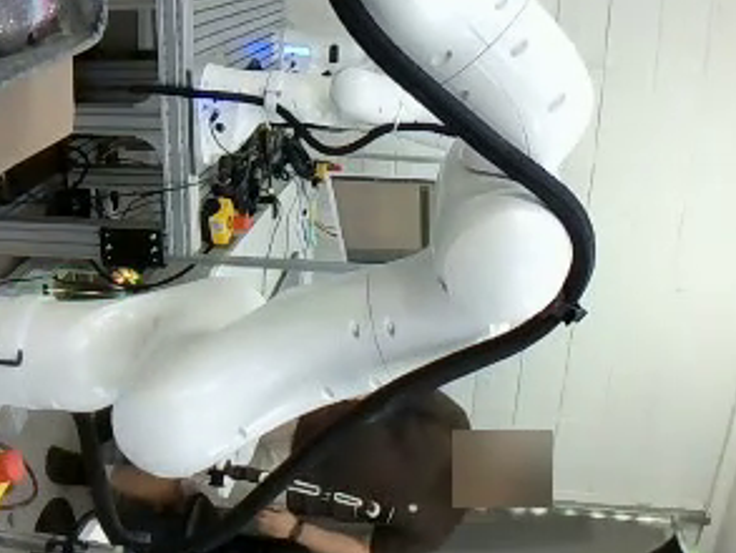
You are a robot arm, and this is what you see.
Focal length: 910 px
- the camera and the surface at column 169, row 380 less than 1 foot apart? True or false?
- False
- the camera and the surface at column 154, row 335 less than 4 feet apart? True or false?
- True
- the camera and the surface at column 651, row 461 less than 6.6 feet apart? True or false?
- False
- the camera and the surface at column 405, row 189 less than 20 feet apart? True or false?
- True
